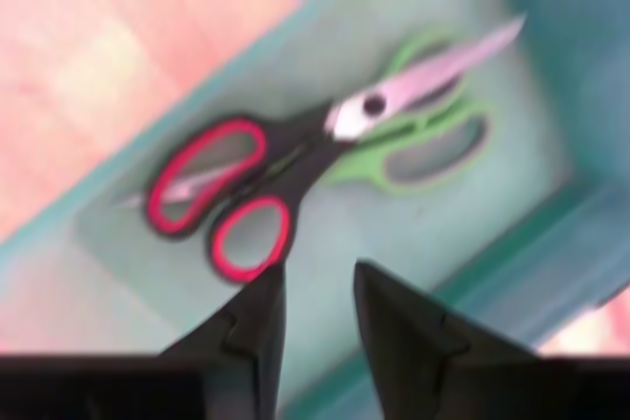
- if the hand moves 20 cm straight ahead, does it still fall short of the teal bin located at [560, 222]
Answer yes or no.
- no
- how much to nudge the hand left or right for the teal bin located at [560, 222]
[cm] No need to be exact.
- 15 cm right
